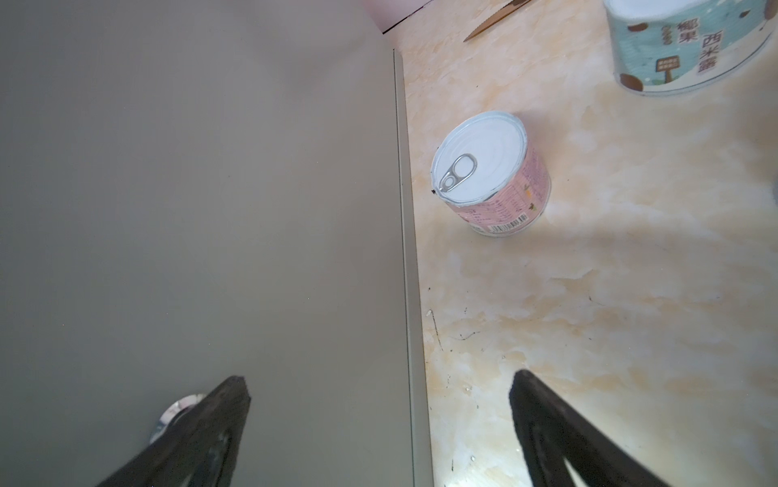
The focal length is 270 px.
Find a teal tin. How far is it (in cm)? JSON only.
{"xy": [679, 43], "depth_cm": 16.3}
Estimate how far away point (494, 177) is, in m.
0.19
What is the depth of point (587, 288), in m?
0.18
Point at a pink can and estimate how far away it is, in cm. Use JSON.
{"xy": [490, 175], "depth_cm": 19.2}
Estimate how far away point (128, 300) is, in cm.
10.7
